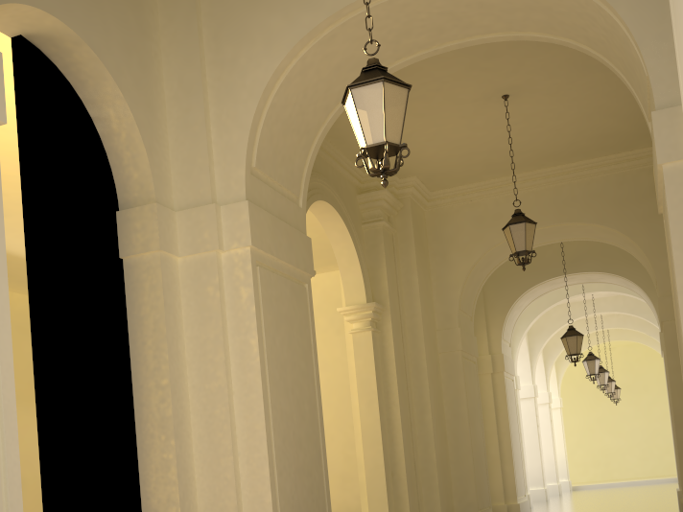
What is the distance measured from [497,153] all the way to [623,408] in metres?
28.3

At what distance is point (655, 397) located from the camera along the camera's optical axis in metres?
38.9

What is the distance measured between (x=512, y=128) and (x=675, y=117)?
7.07 m

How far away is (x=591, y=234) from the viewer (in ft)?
52.8

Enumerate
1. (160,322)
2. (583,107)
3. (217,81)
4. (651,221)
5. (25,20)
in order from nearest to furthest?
(25,20)
(160,322)
(217,81)
(583,107)
(651,221)

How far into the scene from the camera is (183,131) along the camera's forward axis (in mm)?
8311

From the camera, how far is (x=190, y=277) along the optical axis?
26.1ft

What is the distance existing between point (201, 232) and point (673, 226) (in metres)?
4.10

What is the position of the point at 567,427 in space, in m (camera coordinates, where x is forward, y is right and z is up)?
(39.97, 11.04, -8.24)

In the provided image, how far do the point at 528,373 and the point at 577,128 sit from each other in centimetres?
1580

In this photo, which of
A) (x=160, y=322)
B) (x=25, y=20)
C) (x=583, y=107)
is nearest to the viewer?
(x=25, y=20)

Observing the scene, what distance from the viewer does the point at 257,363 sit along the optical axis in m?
7.64

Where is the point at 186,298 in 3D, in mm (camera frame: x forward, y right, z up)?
(7931, -1439, -402)

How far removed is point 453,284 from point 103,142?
30.0 feet

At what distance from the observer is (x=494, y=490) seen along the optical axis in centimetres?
1907

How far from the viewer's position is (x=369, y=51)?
28.9ft

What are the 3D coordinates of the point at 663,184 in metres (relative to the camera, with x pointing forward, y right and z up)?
(6.98, 2.61, 0.57)

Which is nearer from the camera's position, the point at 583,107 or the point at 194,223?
the point at 194,223

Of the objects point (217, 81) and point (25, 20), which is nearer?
point (25, 20)

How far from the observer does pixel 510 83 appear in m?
12.2

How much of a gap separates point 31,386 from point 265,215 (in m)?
14.8

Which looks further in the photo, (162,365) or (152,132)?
(152,132)

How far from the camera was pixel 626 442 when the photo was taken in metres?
38.8
